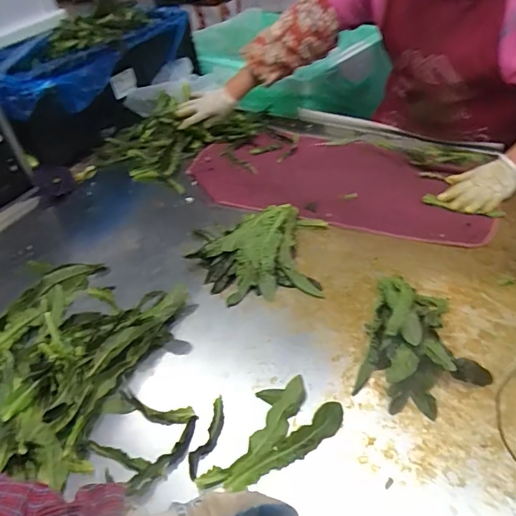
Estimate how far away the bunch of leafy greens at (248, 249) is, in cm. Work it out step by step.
Endpoints: (185, 256), (327, 224)
Actual span ≈ 27.0 cm
Span in pixels = √((327 - 185)² + (256 - 224)²) = 146 px
Focal length ≈ 450 px
Distance = focal length × actual span / span in pixels = 450 × 27.0 / 146 = 83.2 cm
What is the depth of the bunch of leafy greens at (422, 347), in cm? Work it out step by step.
Endpoints: (426, 295), (396, 414)
Actual span ≈ 17.5 cm
Span in pixels = √((426 - 396)² + (414 - 295)²) = 123 px
Distance = focal length × actual span / span in pixels = 450 × 17.5 / 123 = 64.0 cm
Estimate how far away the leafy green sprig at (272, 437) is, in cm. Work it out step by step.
Endpoints: (210, 488), (324, 403)
Actual span ≈ 18.6 cm
Span in pixels = √((324 - 210)² + (488 - 403)²) = 142 px
Distance = focal length × actual span / span in pixels = 450 × 18.6 / 142 = 58.9 cm
